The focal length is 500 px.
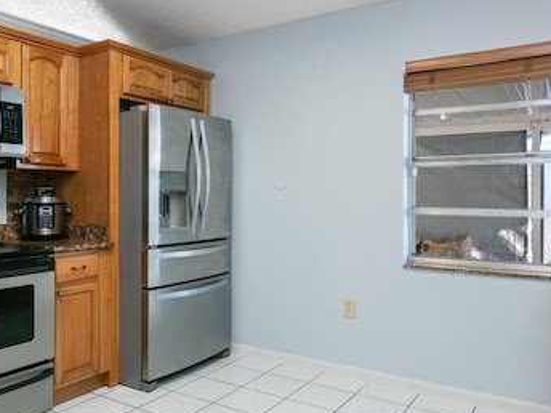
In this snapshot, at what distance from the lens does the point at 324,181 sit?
3356mm

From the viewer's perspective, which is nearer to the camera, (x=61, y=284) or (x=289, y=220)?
(x=61, y=284)

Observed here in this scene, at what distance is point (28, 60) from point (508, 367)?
125 inches

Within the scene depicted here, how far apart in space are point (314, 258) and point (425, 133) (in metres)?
1.06

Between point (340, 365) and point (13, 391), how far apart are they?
1.96 metres

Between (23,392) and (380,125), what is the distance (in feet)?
8.20

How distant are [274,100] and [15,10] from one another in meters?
1.80

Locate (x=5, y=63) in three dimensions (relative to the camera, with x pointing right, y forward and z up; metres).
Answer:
(-1.50, 2.59, 0.80)

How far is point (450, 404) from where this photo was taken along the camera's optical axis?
117 inches

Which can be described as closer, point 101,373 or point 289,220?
point 101,373

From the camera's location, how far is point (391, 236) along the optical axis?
125 inches

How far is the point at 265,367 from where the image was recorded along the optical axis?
3429 millimetres

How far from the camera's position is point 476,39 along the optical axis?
2.95 metres

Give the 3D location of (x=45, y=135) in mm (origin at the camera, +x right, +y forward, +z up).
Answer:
(-1378, 2835, 426)

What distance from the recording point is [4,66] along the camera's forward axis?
2584mm

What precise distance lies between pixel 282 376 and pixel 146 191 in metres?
1.47

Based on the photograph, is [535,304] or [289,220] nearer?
[535,304]

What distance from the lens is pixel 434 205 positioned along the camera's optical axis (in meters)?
3.25

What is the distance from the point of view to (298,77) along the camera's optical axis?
3430mm

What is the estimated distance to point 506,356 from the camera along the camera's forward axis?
9.63 feet

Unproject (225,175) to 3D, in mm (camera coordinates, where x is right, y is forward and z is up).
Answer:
(-360, 3449, 219)
